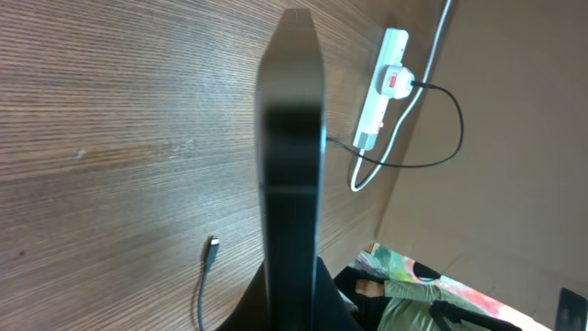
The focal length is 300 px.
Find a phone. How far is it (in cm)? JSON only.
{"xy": [291, 138], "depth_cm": 4.6}
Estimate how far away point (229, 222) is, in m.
0.33
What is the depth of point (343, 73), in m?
0.42
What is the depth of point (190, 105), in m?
0.24
